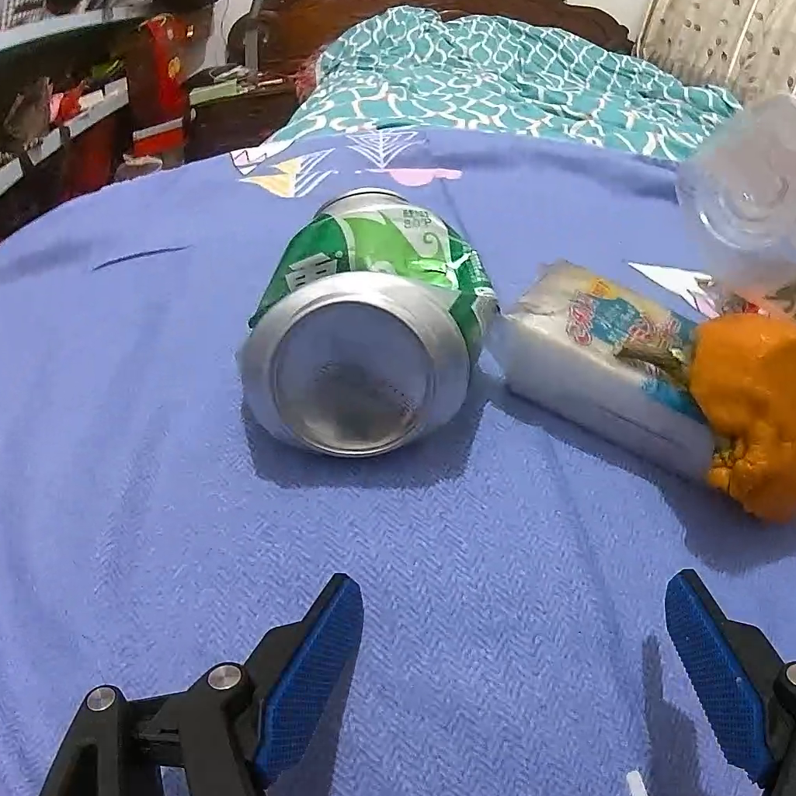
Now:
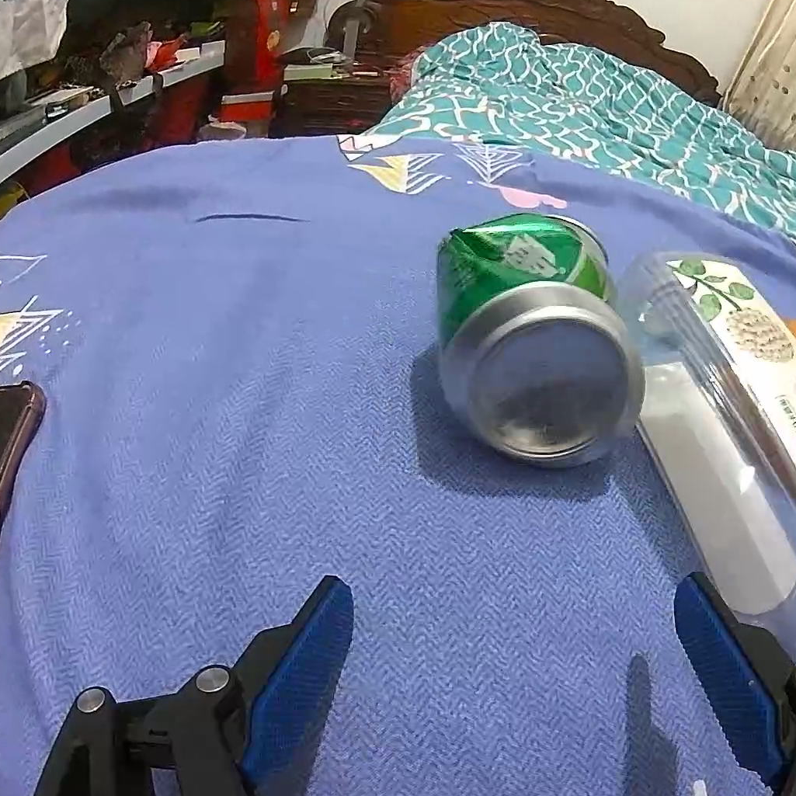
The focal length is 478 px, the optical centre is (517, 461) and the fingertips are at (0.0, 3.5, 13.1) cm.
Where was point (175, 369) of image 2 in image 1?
[77, 424]
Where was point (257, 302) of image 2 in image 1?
[151, 340]
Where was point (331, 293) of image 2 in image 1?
[215, 315]
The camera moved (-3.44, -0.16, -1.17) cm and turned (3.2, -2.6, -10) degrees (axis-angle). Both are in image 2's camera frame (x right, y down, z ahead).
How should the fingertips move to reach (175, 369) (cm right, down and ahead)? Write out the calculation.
Same point in image 1: (77, 424)
Lens distortion: too large to triangulate
Estimated depth ~ 15.4 cm
Right of the camera ~ -13.8 cm
Down from the camera ~ -3.7 cm
From the fingertips = (right, down, depth) - fingertips = (-13.8, -3.7, 15.4) - (0.0, 3.5, 13.1) = (-13.8, -7.2, 2.3) cm
Would the fingertips close on that exact spot? no
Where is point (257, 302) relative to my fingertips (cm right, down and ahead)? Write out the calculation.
Same point in image 1: (151, 340)
Lens distortion: too large to triangulate
Estimated depth ~ 19.1 cm
Right of the camera ~ -12.2 cm
Down from the camera ~ -7.4 cm
From the fingertips = (right, down, depth) - fingertips = (-12.2, -7.4, 19.1) - (0.0, 3.5, 13.1) = (-12.2, -10.9, 6.0) cm
Would the fingertips close on that exact spot? no
